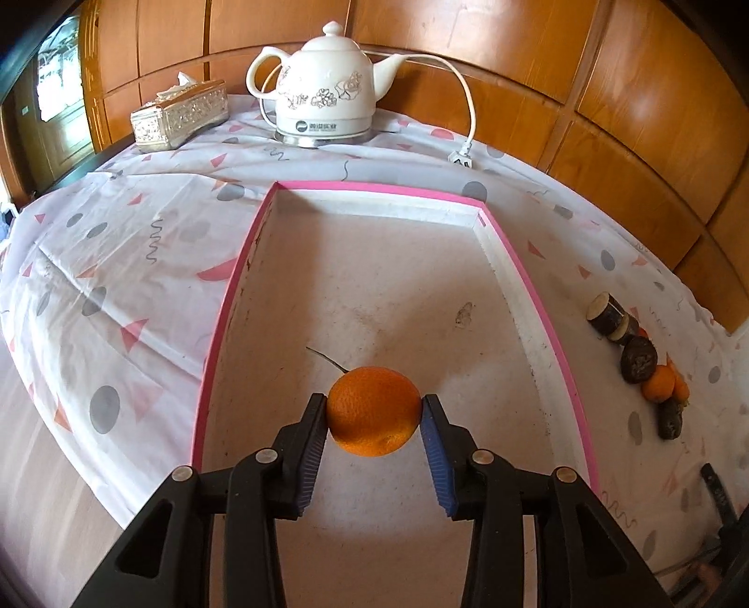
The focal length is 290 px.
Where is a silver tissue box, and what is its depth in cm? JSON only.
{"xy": [180, 115], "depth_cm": 30.6}
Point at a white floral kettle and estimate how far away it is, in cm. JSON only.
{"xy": [328, 84], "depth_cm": 26.7}
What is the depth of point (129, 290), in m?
0.163
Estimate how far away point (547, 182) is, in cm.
36.8
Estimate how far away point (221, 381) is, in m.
0.124
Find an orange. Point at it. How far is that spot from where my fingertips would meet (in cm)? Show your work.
Where the fingertips would meet: at (371, 400), depth ≈ 13.1 cm
Orange: at (373, 412), depth ≈ 10.6 cm
Forward = object depth − fingertip depth = 10.6 − 13.1 = -2.5 cm
Right of the fingertips ≈ 0.1 cm
Down from the fingertips ≈ -0.2 cm
Distance = √(forward² + right² + down²) = √((-2.5)² + 0.1² + (-0.2)²) = 2.5 cm
